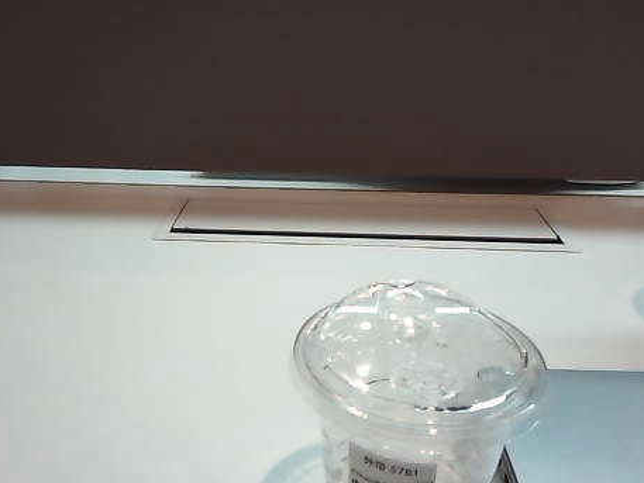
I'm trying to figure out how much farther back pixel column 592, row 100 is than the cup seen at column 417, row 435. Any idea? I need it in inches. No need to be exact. approx. 19 inches
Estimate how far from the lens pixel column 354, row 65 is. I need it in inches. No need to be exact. approx. 26 inches
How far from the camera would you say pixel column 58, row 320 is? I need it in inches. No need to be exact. approx. 19 inches
